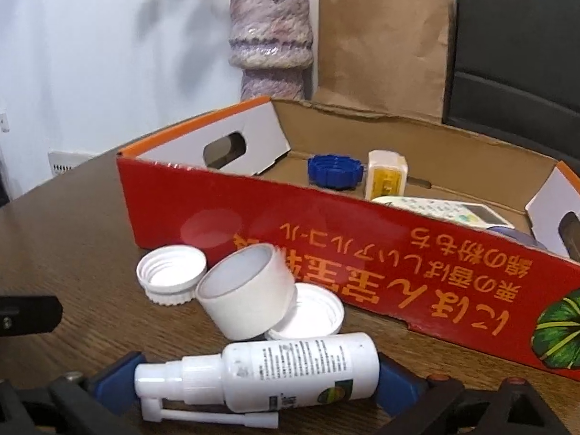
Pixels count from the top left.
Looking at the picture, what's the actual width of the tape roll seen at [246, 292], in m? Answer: 0.042
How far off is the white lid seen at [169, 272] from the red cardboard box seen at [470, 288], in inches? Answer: 6.3
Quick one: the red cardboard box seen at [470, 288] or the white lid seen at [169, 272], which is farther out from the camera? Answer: white lid
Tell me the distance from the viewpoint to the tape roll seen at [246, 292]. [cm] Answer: 15.1
